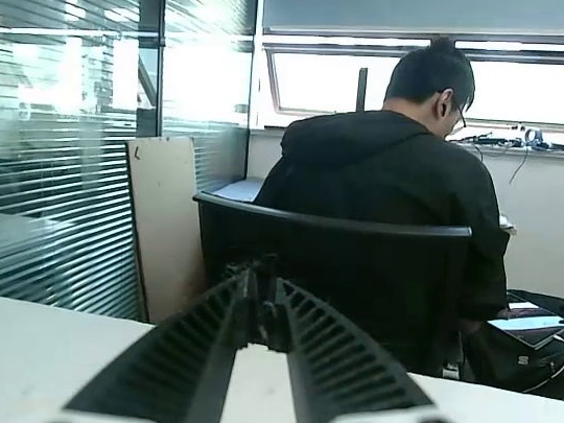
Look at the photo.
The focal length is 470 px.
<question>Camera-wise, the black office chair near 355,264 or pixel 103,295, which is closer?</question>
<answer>the black office chair near 355,264</answer>
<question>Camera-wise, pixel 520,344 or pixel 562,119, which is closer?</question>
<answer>pixel 520,344</answer>
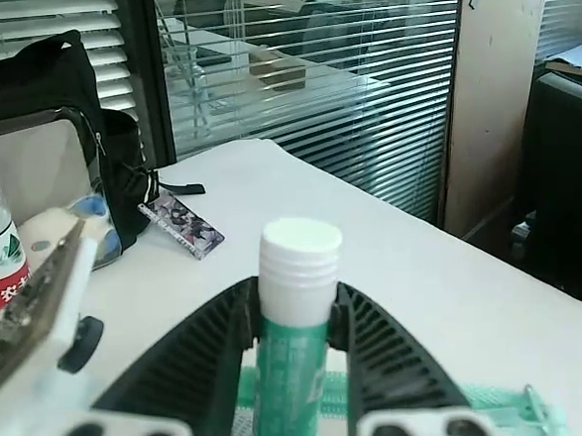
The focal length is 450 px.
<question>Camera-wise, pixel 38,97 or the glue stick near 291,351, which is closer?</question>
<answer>the glue stick near 291,351</answer>
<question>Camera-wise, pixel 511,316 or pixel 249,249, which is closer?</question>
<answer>pixel 511,316</answer>
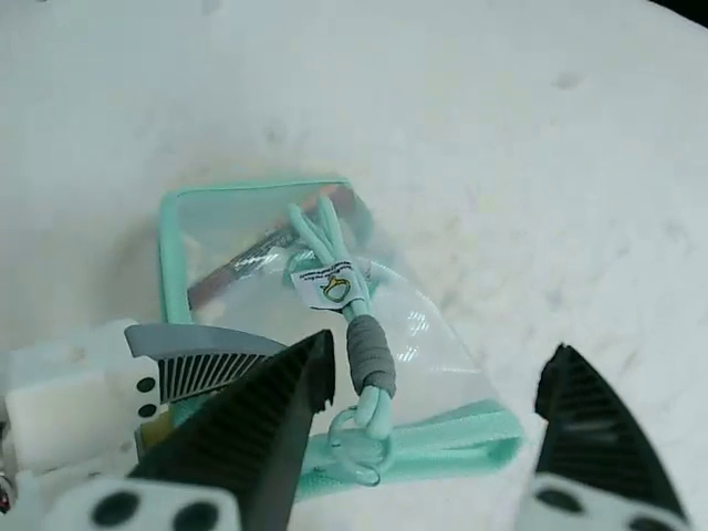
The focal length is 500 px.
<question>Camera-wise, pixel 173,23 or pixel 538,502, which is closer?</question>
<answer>pixel 538,502</answer>
